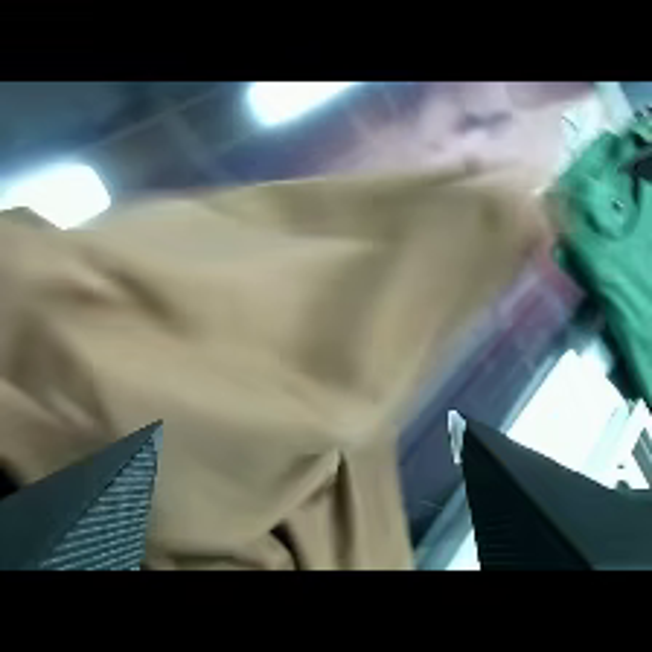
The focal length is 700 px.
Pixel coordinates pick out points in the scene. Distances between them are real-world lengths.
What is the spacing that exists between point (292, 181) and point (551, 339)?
36.3cm

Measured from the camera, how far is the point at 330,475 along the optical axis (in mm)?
546

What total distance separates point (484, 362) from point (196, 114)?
36.2 centimetres

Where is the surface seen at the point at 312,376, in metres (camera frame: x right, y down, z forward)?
(0.007, 0.031, 0.552)

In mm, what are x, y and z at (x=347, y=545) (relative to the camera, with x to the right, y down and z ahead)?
(34, 163, 544)

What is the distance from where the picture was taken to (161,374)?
0.463 meters

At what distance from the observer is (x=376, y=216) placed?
62.9cm

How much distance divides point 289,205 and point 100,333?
0.201m

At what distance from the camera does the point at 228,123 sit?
0.537 meters

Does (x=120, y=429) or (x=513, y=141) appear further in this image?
(x=513, y=141)

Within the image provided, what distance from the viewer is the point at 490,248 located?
72.4 cm

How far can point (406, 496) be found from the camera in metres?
0.595

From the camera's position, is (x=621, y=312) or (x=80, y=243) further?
(x=621, y=312)

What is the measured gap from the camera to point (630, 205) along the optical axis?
0.796m

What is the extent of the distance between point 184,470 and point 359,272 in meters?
0.238

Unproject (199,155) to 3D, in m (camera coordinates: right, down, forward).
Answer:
(-0.077, -0.134, 0.516)

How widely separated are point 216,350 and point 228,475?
0.089 metres

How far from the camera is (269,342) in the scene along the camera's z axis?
533 millimetres

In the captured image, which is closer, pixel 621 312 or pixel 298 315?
pixel 298 315

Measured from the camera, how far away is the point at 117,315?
0.459 meters

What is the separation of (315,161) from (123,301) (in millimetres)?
221
